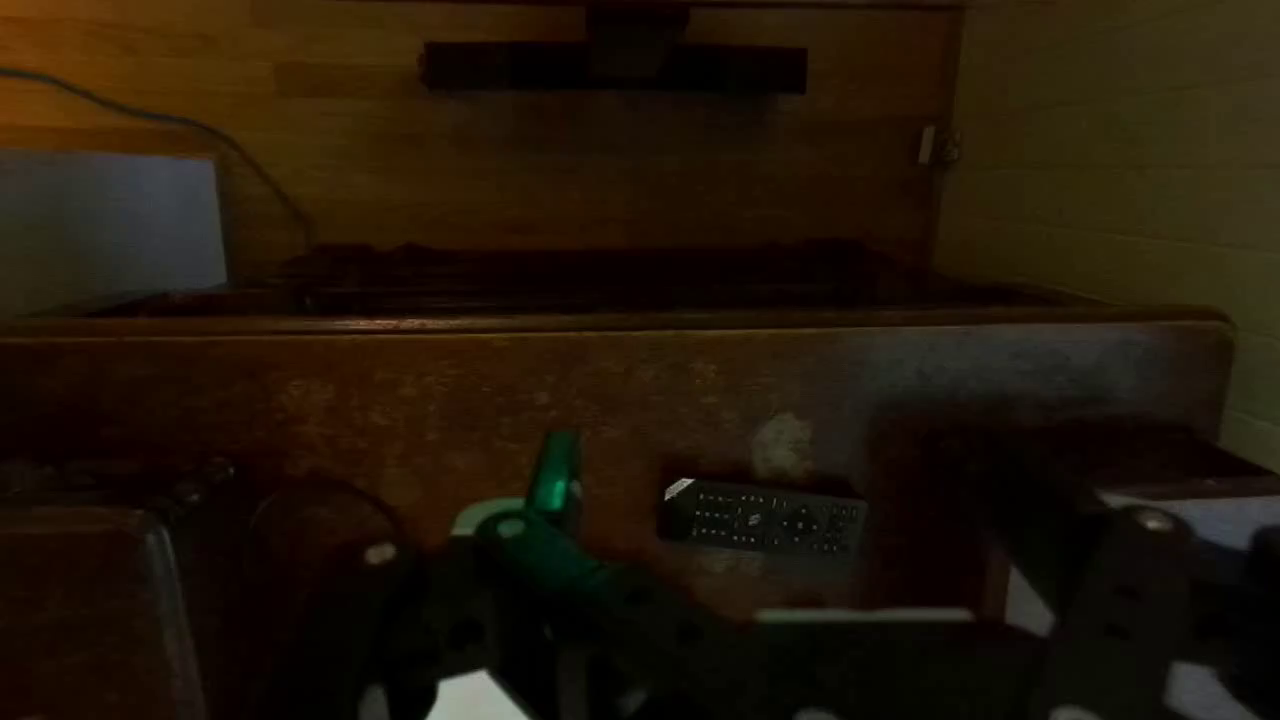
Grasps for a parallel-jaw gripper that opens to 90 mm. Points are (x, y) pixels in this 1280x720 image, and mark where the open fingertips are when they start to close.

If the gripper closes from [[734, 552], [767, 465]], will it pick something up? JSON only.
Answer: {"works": true}

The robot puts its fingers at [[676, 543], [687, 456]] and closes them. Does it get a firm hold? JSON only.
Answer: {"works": false, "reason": "off_balance"}

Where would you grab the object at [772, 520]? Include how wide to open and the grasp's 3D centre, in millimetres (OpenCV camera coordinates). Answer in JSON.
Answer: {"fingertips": [[748, 458], [753, 558]], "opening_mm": 88, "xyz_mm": [87, 117, 586]}

